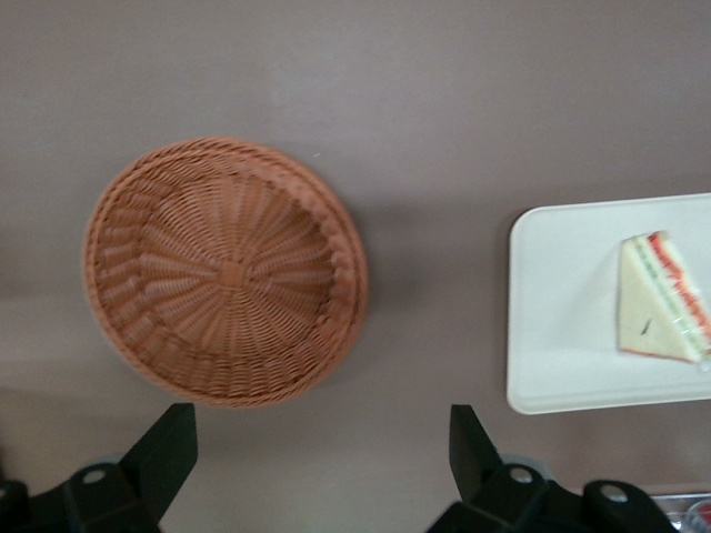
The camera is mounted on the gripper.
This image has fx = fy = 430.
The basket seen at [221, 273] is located 0.357 m from the end effector's fingertips.
